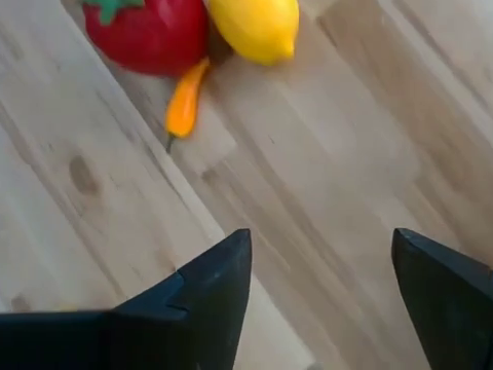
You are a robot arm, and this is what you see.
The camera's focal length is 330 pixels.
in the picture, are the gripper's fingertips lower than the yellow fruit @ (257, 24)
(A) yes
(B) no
(A)

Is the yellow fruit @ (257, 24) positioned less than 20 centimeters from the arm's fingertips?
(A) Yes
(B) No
(A)

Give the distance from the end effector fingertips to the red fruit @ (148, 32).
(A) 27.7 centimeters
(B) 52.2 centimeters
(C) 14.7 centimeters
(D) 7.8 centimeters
(C)

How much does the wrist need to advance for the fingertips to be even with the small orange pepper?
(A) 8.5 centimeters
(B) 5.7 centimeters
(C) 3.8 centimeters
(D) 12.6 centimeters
(D)

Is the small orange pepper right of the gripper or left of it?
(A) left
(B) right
(A)

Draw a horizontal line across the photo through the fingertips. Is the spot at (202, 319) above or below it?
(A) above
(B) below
(B)

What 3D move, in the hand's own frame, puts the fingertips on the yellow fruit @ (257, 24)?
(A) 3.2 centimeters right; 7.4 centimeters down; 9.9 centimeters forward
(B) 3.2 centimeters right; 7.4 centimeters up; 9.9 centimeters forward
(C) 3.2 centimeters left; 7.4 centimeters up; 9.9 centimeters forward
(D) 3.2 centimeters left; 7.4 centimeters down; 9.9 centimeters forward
(C)

